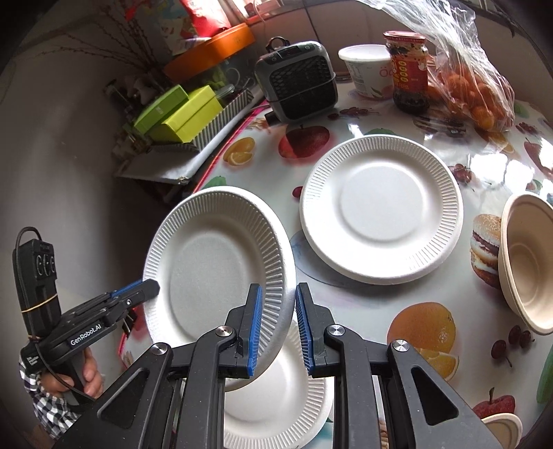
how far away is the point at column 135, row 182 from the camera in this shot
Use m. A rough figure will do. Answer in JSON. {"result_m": 0.89}
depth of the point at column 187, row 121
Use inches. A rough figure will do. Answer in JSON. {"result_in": 17}
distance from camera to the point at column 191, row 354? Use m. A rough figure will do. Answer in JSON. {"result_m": 0.07}
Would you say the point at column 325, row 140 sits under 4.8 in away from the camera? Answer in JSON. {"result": false}
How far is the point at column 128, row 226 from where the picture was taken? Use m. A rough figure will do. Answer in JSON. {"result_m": 0.89}
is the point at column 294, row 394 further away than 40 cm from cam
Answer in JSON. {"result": false}
